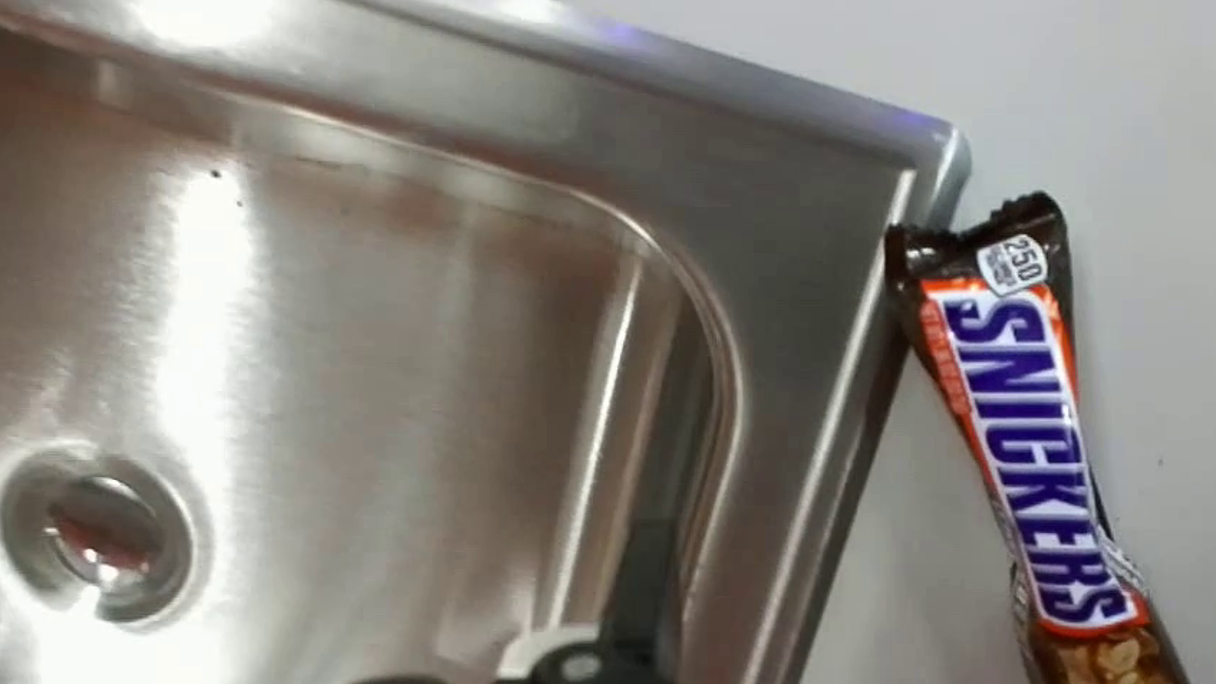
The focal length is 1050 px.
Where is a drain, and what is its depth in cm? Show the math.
Position in the image: (94, 522)
Endpoints: (3, 506), (188, 561)
Apparent span = sqrt((188 - 3)**2 + (561 - 506)**2) = 193 px
Physical span ~ 6.7 cm
Distance = focal length * physical span / apparent span = 1050 * 6.7 / 193 = 36.5 cm
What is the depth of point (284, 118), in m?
0.325
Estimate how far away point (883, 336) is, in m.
0.230
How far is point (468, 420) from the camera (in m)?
0.351
